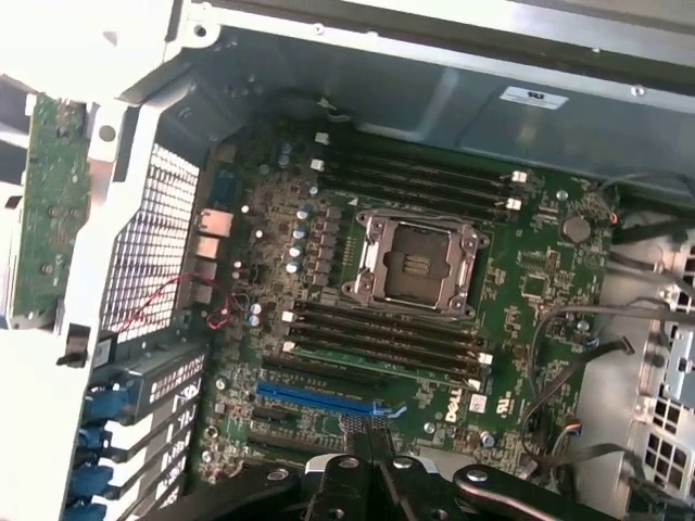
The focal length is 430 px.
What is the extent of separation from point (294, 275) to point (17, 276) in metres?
0.185

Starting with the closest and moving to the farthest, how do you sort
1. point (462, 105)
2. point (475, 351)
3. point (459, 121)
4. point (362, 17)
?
point (362, 17) < point (462, 105) < point (459, 121) < point (475, 351)

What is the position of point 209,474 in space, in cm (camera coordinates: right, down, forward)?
(-10.9, 16.6, 33.6)

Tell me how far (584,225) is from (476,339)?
119 mm

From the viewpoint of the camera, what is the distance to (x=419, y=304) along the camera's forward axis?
32.6cm

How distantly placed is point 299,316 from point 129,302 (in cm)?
12.3

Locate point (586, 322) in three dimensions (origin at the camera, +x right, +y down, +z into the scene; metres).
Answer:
(0.184, 0.044, 0.324)

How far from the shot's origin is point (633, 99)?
181 millimetres

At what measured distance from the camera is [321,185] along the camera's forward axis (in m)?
0.331

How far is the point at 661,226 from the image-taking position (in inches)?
13.24

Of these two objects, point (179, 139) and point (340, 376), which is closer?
point (179, 139)

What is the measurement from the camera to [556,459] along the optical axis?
1.042 feet

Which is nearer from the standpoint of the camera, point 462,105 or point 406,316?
point 462,105

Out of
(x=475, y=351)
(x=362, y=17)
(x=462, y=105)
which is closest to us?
(x=362, y=17)

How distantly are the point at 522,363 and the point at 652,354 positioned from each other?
0.108m

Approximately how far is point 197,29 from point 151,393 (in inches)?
7.43

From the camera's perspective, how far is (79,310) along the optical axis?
18.5cm

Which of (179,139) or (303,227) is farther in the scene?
(303,227)

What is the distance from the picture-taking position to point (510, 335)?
328mm

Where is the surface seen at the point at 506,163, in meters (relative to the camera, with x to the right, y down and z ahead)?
(0.122, -0.078, 0.326)

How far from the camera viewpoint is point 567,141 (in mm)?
268

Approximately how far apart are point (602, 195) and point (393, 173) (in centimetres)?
15.7

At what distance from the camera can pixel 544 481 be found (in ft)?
1.061
